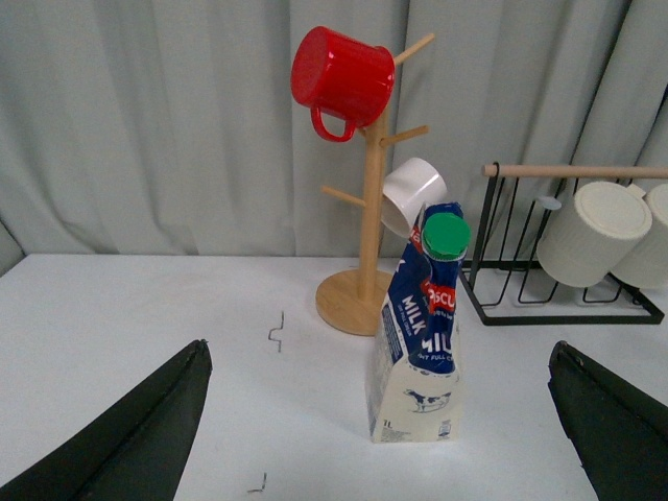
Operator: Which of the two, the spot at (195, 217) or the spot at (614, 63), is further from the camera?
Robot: The spot at (195, 217).
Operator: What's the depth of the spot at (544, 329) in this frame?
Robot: 500 mm.
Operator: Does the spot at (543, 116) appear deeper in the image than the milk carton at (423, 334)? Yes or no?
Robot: Yes.
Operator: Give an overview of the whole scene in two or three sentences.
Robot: A milk carton with a green cap stands in front of a wooden mug tree holding a red mug and a white mug. To the right is a black wire rack with a wooden bar and white cups, and a pale grey curtain hangs behind everything. Two dark gripper fingers reach in from the lower left and right.
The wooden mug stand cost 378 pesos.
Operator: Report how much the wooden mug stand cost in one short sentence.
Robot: The wooden mug stand cost 378 pesos.
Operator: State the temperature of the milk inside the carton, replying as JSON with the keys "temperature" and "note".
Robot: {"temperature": null, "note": "The milk's temperature can't be told from the photo."}
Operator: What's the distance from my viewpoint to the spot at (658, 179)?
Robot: 474 mm.
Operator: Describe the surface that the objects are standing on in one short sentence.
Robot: The objects are standing on a flat white surface.
